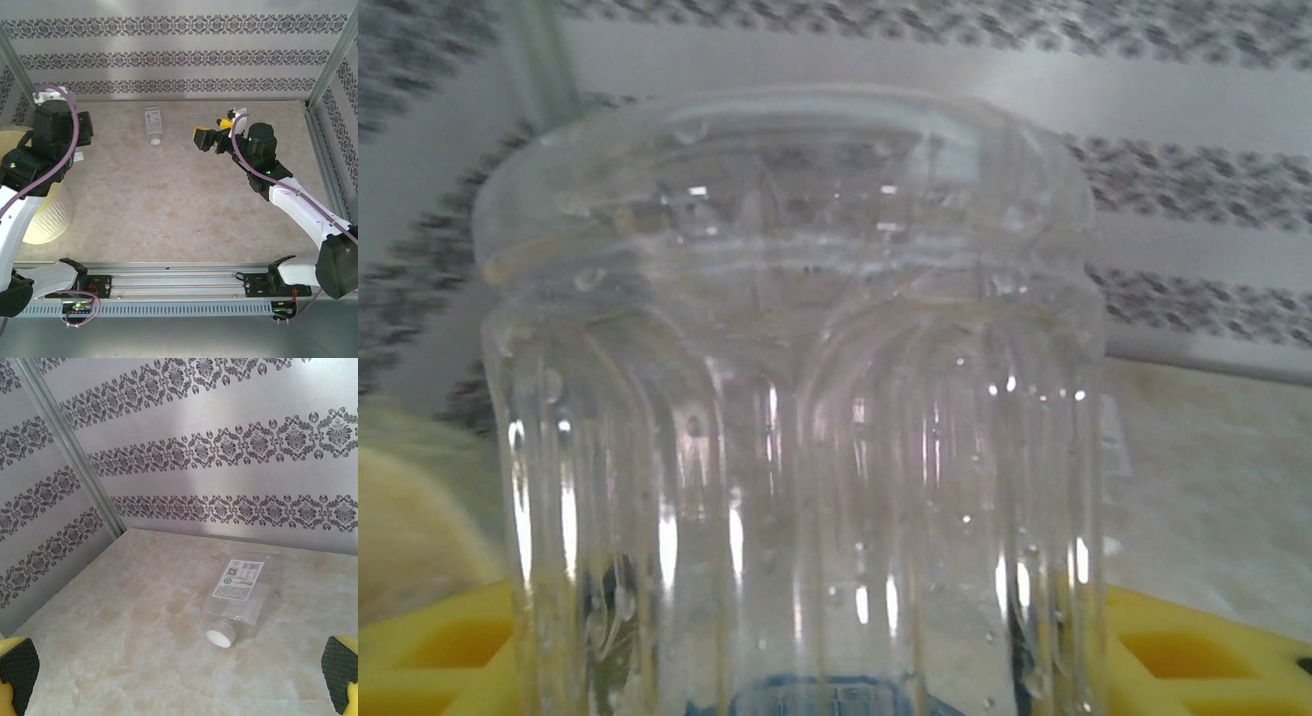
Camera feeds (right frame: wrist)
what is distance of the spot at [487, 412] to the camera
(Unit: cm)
approx. 55.4 centimetres
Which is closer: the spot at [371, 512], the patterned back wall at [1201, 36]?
the spot at [371, 512]
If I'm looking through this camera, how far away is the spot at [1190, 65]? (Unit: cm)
approx. 46.3 centimetres
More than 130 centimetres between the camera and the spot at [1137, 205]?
no
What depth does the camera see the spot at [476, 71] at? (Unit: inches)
approx. 18.7 inches
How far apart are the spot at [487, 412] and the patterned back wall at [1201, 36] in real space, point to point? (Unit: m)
approx. 0.660 metres
